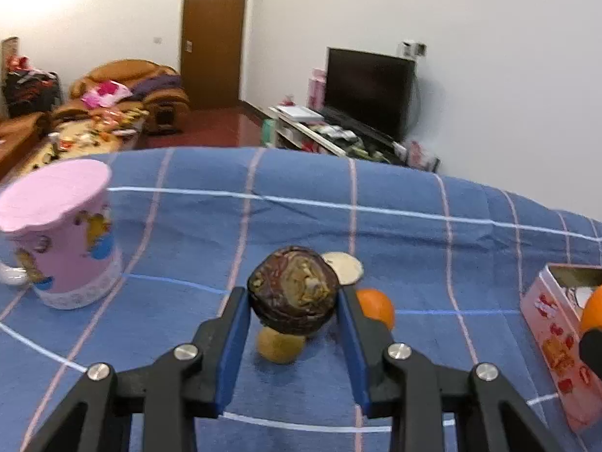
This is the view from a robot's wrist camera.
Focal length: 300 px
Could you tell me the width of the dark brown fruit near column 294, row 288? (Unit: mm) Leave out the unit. 35
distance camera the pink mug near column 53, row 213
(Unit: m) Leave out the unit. 0.135
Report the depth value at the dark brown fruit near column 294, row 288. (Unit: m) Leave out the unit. 0.111
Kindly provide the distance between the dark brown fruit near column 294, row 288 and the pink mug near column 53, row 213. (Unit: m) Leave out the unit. 0.147
